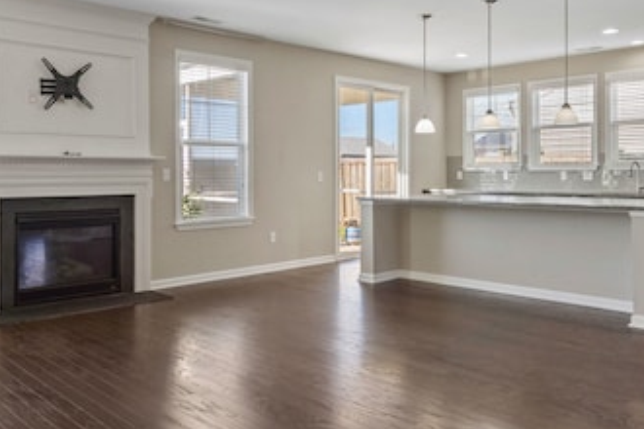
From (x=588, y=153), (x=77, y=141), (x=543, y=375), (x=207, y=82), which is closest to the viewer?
(x=543, y=375)

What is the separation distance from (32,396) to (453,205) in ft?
12.9

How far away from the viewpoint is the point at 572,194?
8.10 metres

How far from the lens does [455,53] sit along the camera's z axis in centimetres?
803

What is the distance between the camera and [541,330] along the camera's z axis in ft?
15.0

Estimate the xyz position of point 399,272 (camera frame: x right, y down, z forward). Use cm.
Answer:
(85, 62, 672)

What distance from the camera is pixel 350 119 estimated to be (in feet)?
27.6

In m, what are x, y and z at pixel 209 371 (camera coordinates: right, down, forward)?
(-0.67, 0.94, 3.76)

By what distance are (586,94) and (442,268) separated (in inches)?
142

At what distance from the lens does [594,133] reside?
8016 mm

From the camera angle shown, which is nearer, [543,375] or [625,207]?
[543,375]

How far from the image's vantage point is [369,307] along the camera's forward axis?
17.7 ft

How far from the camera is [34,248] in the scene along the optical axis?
5538mm

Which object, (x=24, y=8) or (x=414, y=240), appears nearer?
(x=24, y=8)

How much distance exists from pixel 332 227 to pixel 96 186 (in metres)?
3.22

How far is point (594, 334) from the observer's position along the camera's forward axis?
4.45 m

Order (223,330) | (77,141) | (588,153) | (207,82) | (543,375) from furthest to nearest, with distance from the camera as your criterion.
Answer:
(588,153)
(207,82)
(77,141)
(223,330)
(543,375)

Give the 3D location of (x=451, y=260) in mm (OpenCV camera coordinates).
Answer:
(1344, 462, 6282)

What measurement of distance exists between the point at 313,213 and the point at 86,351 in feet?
13.1

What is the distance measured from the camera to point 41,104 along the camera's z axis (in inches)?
215

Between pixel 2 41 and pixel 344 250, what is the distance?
4802 mm

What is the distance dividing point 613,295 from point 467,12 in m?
2.99
